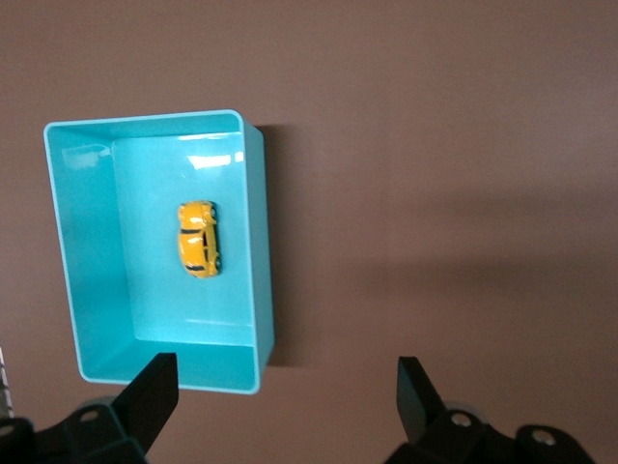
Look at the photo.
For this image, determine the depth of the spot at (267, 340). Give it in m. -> 0.489 metres.
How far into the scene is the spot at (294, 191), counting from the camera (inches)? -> 19.3 inches.
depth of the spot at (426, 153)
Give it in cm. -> 45.3 centimetres.
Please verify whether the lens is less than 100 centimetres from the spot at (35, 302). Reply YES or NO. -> YES.
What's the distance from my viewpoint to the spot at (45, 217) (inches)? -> 22.0 inches.
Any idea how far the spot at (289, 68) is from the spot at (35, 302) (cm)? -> 53.0 centimetres.
